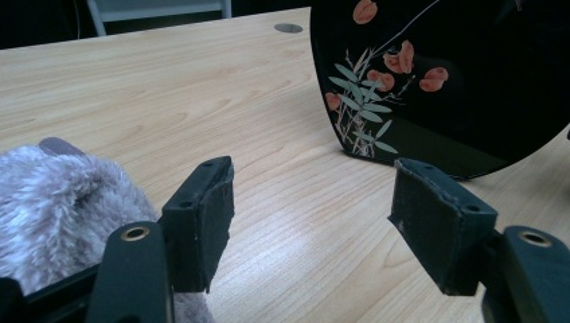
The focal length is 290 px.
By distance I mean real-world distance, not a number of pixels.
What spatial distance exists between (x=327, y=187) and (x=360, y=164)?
44 mm

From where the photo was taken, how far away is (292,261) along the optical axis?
0.590 feet

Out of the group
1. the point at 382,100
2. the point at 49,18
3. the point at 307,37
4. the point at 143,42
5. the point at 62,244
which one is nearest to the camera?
the point at 62,244

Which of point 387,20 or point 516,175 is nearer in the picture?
point 387,20

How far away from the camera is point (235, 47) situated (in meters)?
0.414

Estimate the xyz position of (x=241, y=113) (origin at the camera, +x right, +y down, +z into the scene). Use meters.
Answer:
(-0.044, -0.049, 0.294)

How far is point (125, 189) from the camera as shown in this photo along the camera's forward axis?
101mm

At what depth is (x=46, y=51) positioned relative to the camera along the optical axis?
355mm

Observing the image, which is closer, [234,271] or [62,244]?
[62,244]

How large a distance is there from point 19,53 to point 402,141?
17.36 inches

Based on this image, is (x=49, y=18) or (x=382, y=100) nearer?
(x=382, y=100)

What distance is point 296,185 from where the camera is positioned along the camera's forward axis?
228mm

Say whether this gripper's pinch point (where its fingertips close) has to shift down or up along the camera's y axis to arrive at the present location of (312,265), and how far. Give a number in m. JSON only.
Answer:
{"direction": "down", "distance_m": 0.056}

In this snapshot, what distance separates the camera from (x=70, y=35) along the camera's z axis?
1.266 meters

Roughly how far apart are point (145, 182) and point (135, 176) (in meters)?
0.011

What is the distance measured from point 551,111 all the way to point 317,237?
0.179 metres

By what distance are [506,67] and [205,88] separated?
0.271 m

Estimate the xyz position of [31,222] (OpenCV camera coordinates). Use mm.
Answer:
(-69, 16, 79)

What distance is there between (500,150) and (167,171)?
0.255 m

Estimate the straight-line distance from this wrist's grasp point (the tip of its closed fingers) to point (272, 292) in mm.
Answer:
86

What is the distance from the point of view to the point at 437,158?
237 mm

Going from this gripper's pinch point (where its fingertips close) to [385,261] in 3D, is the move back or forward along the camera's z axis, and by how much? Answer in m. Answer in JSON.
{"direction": "forward", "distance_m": 0.072}

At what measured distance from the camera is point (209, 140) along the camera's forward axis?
0.258 meters

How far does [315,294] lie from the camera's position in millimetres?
166

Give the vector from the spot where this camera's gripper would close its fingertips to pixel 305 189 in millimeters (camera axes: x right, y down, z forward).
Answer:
(6, 13, 112)

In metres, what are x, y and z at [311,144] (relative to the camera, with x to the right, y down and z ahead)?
(0.024, -0.016, 0.266)

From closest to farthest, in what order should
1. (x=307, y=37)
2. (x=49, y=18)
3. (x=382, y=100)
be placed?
(x=382, y=100), (x=307, y=37), (x=49, y=18)
